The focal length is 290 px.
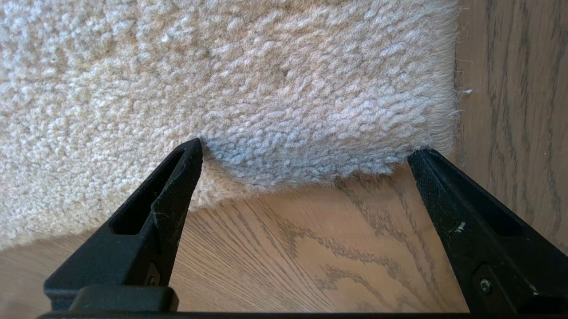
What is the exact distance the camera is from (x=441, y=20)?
0.315 ft

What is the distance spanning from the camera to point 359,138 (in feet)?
0.401

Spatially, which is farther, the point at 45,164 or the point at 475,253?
the point at 45,164

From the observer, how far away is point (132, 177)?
147 millimetres

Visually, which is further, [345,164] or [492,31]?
[345,164]

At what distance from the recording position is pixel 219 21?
100 mm

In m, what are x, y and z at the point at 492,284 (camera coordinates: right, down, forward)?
(0.057, 0.033, 0.078)

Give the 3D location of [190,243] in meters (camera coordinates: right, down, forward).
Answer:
(-0.067, 0.055, 0.203)

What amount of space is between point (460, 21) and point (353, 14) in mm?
37

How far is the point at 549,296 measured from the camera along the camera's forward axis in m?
0.064

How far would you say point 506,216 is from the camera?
0.282 feet

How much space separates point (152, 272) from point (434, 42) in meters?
0.120

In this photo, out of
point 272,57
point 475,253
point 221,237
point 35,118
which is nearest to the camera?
point 475,253

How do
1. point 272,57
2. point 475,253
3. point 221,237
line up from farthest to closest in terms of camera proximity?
1. point 221,237
2. point 272,57
3. point 475,253

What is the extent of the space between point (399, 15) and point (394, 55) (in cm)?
1.3

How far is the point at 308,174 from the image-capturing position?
139 mm

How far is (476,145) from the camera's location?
0.137 meters

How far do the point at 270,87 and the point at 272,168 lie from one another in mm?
40

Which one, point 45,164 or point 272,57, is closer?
point 272,57

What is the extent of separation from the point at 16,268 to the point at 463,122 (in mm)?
329

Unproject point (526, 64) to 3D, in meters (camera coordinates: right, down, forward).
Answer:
(0.093, -0.039, 0.108)

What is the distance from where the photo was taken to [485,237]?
80 millimetres

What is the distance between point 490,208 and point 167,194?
0.105m
